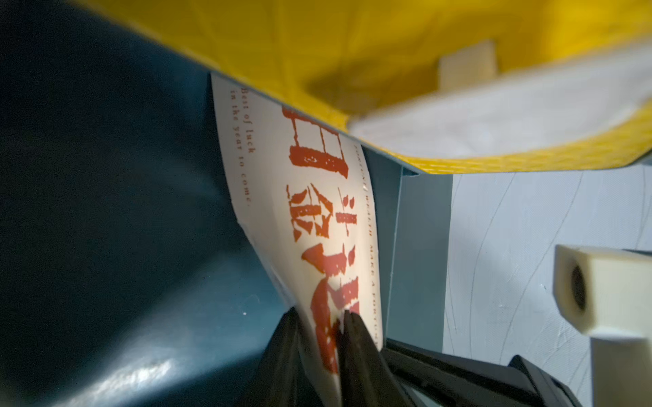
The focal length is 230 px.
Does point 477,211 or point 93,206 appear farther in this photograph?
point 477,211

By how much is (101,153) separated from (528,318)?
2.053 feet

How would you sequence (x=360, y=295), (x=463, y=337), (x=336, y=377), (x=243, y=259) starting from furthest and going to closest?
(x=463, y=337) > (x=243, y=259) > (x=360, y=295) > (x=336, y=377)

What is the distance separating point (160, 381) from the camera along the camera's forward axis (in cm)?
9.6

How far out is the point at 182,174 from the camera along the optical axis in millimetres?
100

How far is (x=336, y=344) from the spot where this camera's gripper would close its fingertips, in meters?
0.016

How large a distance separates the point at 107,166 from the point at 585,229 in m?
0.636

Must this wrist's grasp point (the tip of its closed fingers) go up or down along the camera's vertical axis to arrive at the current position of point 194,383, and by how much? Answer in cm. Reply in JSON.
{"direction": "down", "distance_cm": 3.0}

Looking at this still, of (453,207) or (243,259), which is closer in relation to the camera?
(243,259)

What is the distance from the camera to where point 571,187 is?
424 mm

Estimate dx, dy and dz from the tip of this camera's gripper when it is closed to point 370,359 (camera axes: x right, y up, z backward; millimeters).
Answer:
(14, 5, 27)

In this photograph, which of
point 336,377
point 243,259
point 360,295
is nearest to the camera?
point 336,377

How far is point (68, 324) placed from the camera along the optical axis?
0.250 ft

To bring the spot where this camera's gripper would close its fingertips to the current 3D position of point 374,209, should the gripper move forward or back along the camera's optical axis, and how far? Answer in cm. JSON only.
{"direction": "forward", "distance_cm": 1.9}

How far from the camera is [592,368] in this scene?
1.226ft

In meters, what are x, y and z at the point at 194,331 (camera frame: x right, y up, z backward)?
(-0.059, -0.058, -0.106)

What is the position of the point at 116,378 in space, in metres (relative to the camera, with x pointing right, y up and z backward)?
(-0.077, -0.063, -0.085)

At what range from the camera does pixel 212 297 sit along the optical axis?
0.111 meters

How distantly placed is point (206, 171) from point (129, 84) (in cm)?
4.0

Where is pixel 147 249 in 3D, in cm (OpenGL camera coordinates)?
(-7.0, -1.9, -9.2)

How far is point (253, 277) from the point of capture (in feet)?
0.418

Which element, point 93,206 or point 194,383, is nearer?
point 93,206

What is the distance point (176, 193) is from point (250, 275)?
0.055 m

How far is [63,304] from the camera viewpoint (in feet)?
0.247

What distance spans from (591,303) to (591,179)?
49.4 cm

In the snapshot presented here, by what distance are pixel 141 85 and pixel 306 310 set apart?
10.1cm

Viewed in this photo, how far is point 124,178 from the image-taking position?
0.281ft
